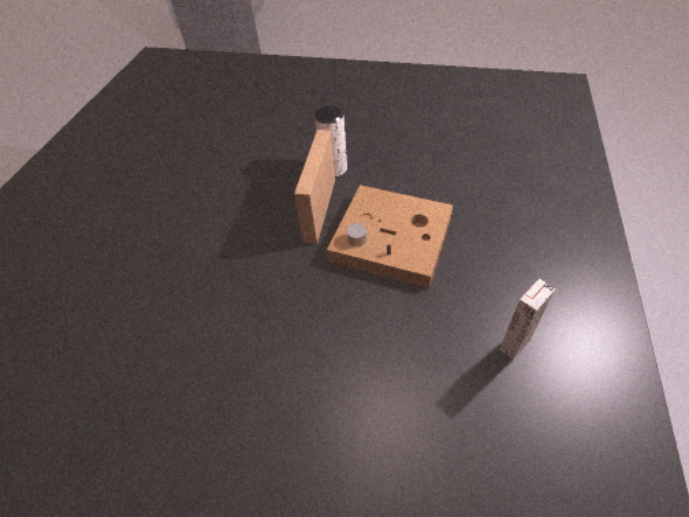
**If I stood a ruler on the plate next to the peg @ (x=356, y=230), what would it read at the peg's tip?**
2 centimetres

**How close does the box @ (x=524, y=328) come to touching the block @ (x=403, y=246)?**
14 centimetres

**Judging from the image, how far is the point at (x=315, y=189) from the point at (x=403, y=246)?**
17 centimetres

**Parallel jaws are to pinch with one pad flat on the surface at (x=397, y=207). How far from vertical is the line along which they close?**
0°

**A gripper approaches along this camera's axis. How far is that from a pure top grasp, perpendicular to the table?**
39°

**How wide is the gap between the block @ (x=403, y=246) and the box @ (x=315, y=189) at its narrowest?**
3 centimetres

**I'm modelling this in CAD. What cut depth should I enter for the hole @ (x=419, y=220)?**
2 centimetres

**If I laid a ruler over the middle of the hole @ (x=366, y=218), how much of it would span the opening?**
2 centimetres

